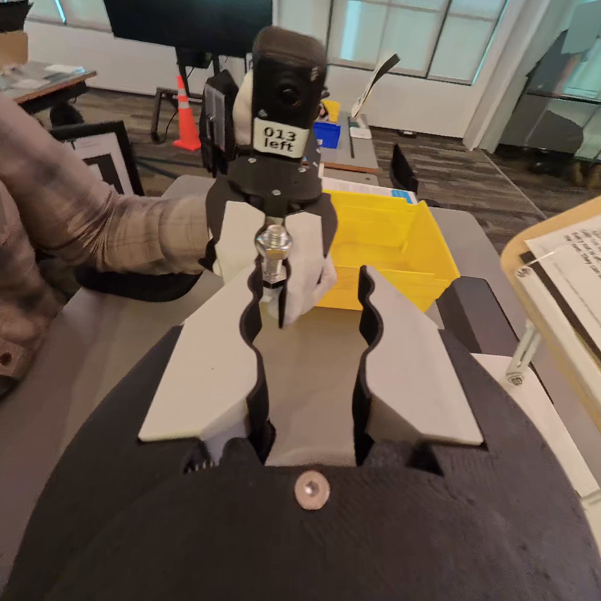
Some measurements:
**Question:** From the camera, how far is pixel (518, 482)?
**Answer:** roughly 0.054 m

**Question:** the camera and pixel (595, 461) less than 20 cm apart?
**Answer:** no

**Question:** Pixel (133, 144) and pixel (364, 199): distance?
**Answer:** roughly 3.812 m

